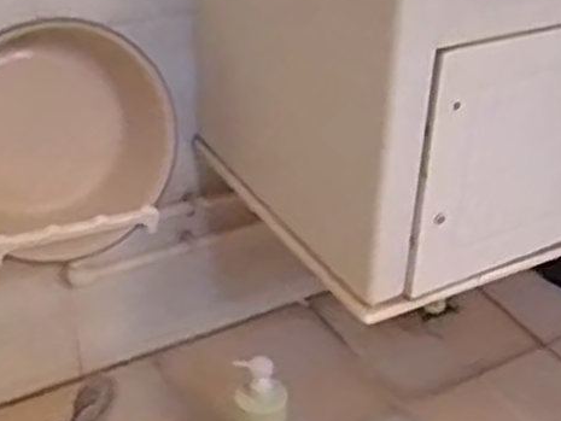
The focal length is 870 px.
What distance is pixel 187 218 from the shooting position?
1370 mm

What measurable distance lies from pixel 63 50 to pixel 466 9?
51.9 centimetres

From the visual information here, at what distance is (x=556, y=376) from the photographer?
1443 mm

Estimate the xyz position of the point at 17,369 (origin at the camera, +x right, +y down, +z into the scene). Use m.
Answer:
(-0.406, 0.245, 1.363)

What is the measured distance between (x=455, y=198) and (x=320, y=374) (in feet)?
1.970

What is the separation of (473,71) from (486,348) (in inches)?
30.88

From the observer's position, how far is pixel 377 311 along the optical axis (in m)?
0.984

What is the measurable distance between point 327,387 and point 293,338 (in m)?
0.099

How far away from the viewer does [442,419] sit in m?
1.360

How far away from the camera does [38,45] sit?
3.521 feet

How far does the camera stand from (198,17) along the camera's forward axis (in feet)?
3.870

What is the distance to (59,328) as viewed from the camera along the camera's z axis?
4.485ft

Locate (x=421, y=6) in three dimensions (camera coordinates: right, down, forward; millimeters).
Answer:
(130, -188, 792)

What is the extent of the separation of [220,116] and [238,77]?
0.090 metres

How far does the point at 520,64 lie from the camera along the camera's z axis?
930mm

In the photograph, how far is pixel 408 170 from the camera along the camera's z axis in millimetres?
906

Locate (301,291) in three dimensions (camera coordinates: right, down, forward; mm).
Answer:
(38, 145, 1574)
